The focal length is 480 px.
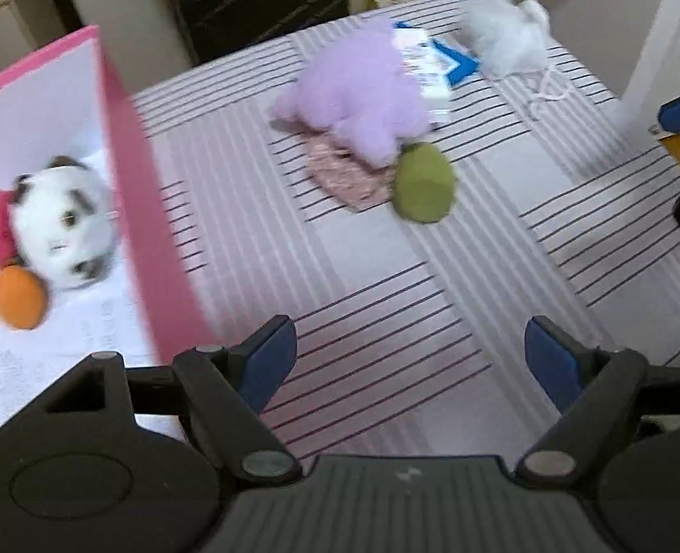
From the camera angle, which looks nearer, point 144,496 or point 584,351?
point 144,496

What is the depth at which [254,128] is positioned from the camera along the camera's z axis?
0.354 meters

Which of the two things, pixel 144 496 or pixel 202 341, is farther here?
pixel 202 341

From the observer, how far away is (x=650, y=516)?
0.044m

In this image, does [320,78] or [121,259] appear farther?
[121,259]

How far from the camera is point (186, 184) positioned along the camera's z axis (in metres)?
0.336

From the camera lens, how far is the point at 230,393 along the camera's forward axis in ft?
0.302

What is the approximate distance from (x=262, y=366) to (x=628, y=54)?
3.356 ft

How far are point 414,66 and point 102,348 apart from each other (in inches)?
11.14

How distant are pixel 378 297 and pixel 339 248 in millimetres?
41

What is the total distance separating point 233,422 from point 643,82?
1.103 metres

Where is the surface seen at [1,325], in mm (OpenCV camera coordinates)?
(-253, 45, 292)

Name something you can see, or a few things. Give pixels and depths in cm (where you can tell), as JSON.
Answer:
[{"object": "panda plush", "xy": [62, 227], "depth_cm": 25.6}, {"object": "pink box", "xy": [133, 201]}, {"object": "orange ball", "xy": [19, 304], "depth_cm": 27.2}, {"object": "striped tablecloth", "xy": [465, 279], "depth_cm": 28.3}, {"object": "purple plush", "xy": [359, 104], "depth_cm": 26.8}, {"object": "olive-green plush", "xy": [425, 191], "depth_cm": 28.1}]

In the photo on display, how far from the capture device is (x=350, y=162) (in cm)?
29.5

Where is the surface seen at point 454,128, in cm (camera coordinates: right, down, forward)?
(8.4, -10.8, 33.6)

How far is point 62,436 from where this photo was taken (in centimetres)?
6.3

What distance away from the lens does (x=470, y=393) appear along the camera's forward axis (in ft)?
0.829

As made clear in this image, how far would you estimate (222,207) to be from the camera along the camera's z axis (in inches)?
12.74
